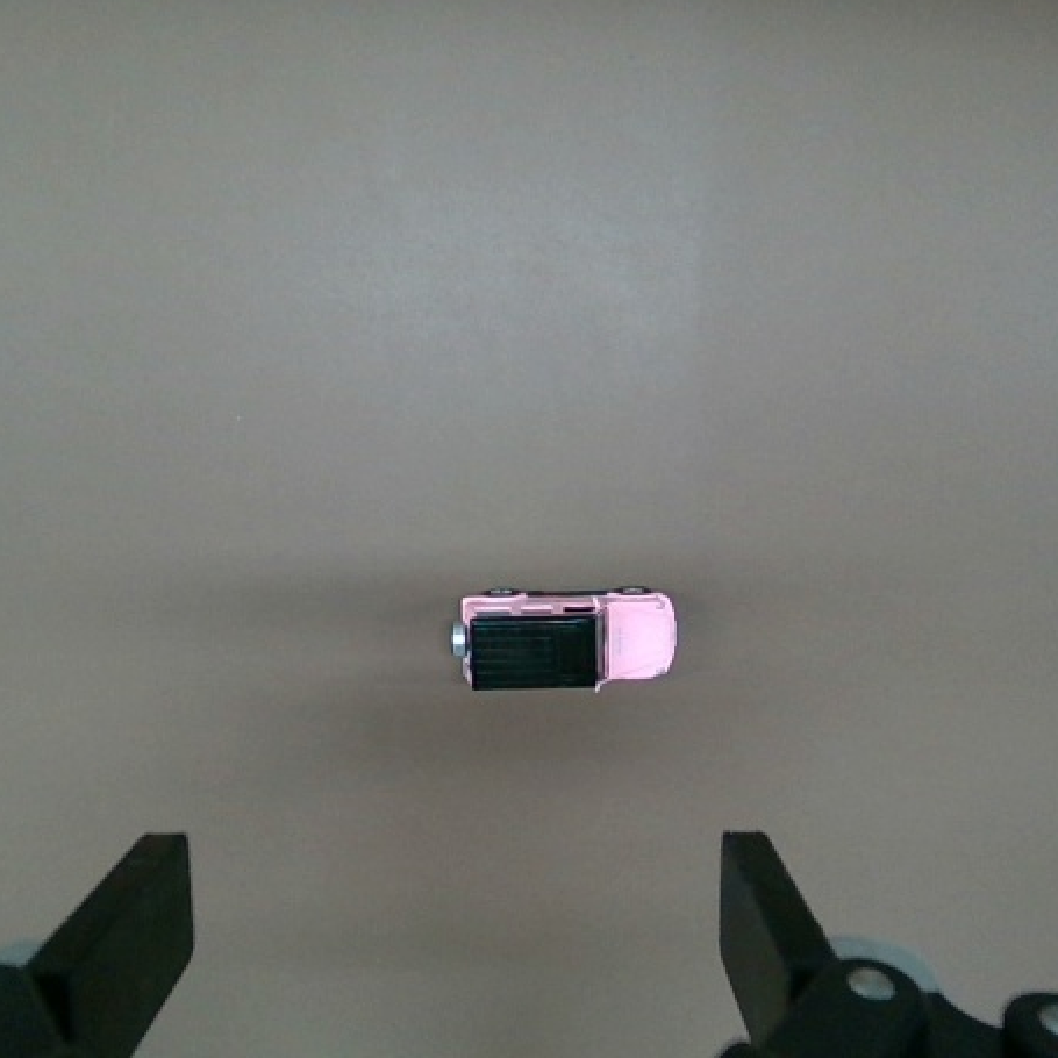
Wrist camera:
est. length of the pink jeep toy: 0.128 m
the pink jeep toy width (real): 0.052 m
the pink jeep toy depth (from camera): 0.501 m
